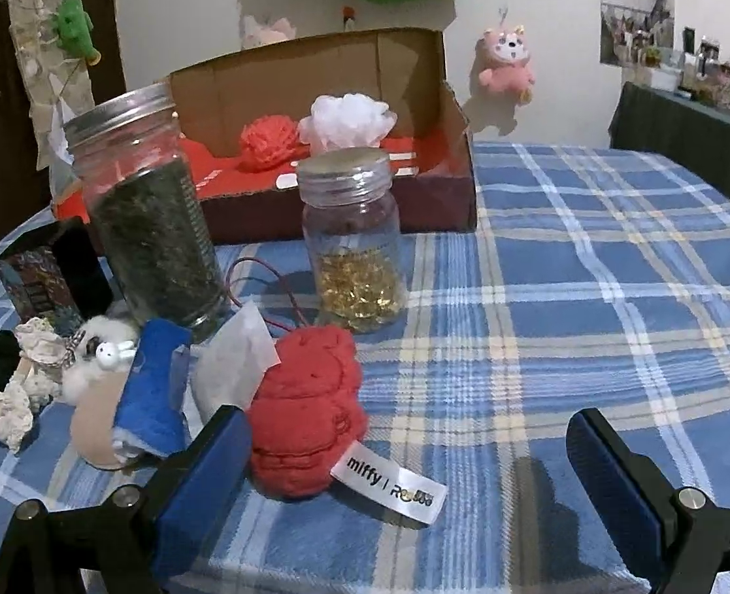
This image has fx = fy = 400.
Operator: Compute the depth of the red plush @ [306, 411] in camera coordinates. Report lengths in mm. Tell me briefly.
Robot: The red plush @ [306, 411] sits about 121 millimeters away.
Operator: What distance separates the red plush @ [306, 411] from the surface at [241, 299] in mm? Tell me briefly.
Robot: It's about 121 millimeters.
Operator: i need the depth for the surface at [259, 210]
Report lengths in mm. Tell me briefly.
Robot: 254 millimeters or so.
